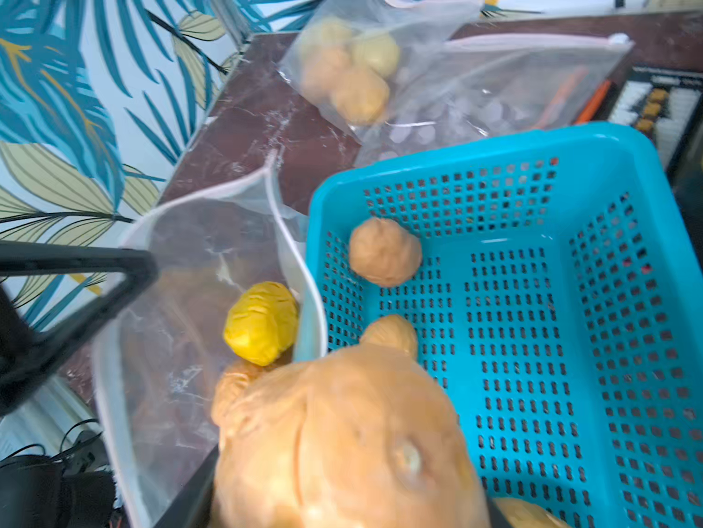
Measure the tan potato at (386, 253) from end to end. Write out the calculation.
Physical span: about 7.6 cm
Endpoints: (352, 233), (416, 272)
Span in pixels = sqrt((416 - 352)^2 + (272 - 233)^2) = 75 px
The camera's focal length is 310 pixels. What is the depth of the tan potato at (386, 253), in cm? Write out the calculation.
Depth = focal length * physical span / span in pixels = 310 * 7.6 / 75 = 31.4 cm
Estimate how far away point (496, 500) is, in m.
0.234
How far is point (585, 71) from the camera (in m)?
0.333
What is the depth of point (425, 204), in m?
0.317
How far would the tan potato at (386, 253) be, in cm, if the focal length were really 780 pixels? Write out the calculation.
Depth = focal length * physical span / span in pixels = 780 * 7.6 / 75 = 79.0 cm
